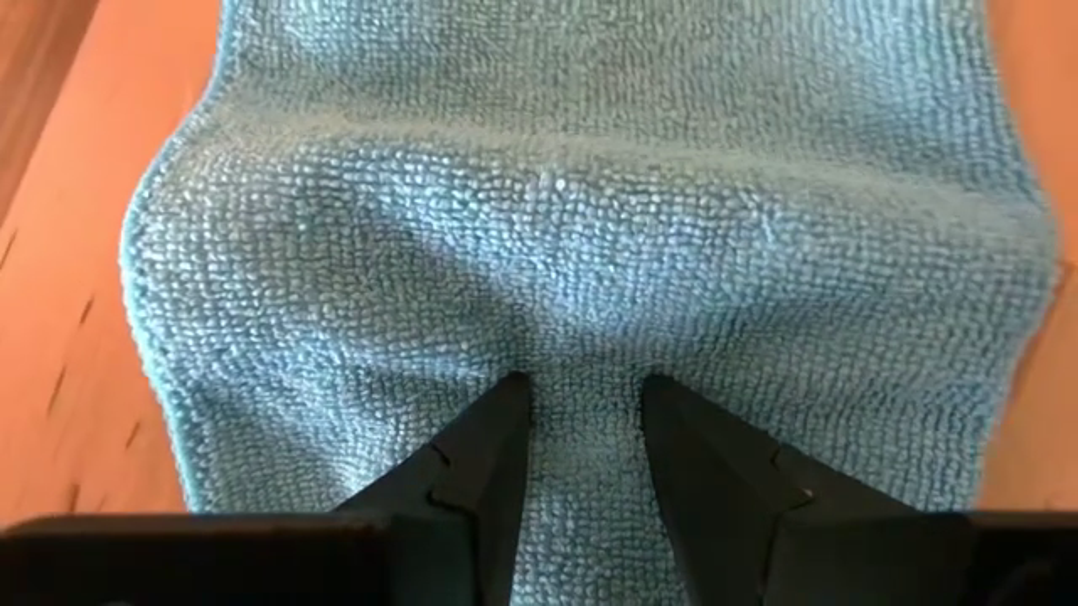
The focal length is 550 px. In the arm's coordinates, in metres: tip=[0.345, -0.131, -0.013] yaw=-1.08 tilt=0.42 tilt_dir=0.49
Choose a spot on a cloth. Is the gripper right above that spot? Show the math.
Cloth: pixel (580, 386)
Where the gripper would land: (593, 402)
Offset right in the picture: about -0.003 m
Offset up in the picture: about 0.004 m
Picture right, in the arm's axes = (cos(yaw), sin(yaw)) = (cos(-1.08), sin(-1.08)) = (0.471, -0.882)
Picture up, in the arm's axes = (-sin(yaw), cos(yaw)) = (0.882, 0.471)
Move = offset right * picture right + offset up * picture up = -0.003 * (0.471, -0.882) + 0.004 * (0.882, 0.471) = (0.002, 0.005) m
New position = tip + move = (0.345, -0.131) + (0.002, 0.005) = (0.347, -0.126) m
Distance to move = sqrt(0.002^2 + 0.005^2) = 0.005 m
Lined up (within 0.02 m)? 0.005 < 0.02, so yes
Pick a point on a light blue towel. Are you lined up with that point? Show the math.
Light blue towel: pixel (580, 337)
Where the gripper would land: (593, 402)
Offset right in the picture: about -0.003 m
Offset up in the picture: about 0.013 m
Picture right, in the arm's axes = (cos(yaw), sin(yaw)) = (cos(-1.08), sin(-1.08)) = (0.471, -0.882)
Picture up, in the arm's axes = (-sin(yaw), cos(yaw)) = (0.882, 0.471)
Move = offset right * picture right + offset up * picture up = -0.003 * (0.471, -0.882) + 0.013 * (0.882, 0.471) = (0.010, 0.009) m
New position = tip + move = (0.345, -0.131) + (0.010, 0.009) = (0.355, -0.122) m
Distance to move = sqrt(0.010^2 + 0.009^2) = 0.013 m
Lined up (within 0.02 m)? 0.013 < 0.02, so yes
